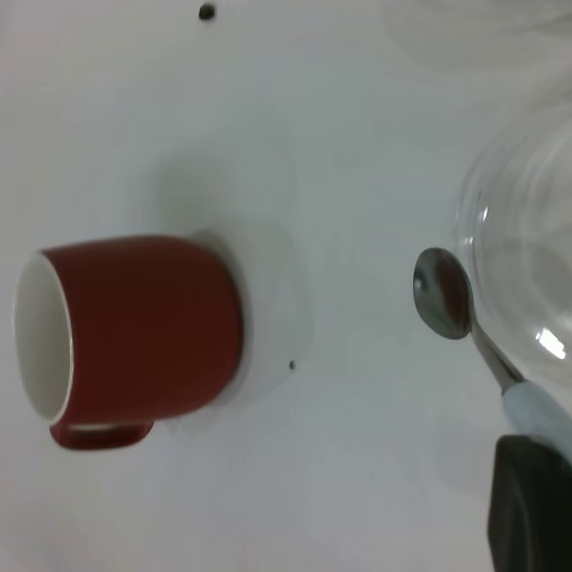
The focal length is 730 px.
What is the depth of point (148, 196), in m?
0.426
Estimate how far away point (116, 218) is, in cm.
46.0
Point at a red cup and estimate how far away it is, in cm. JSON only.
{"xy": [129, 330], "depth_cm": 31.5}
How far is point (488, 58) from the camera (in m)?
0.239
